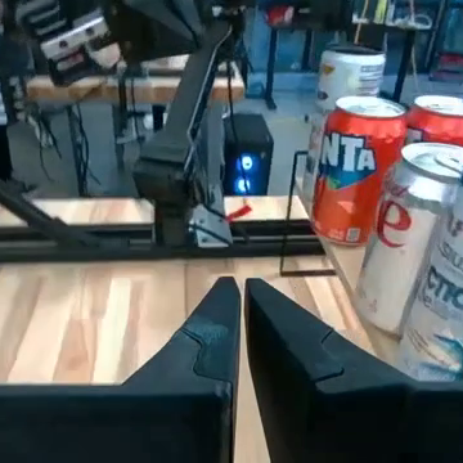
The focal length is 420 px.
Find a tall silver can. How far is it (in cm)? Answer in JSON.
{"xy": [422, 179], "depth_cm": 23.6}
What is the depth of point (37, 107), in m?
1.644
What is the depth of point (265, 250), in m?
0.612
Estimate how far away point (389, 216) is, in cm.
25.4
